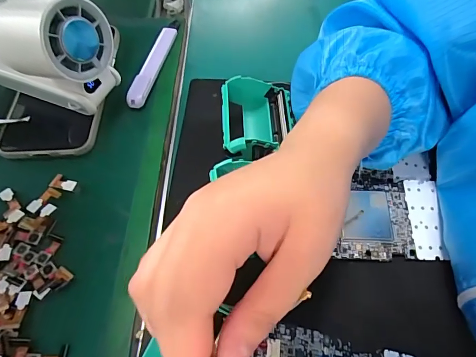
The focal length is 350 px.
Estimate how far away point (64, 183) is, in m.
0.276
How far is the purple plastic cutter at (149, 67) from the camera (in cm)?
35.9
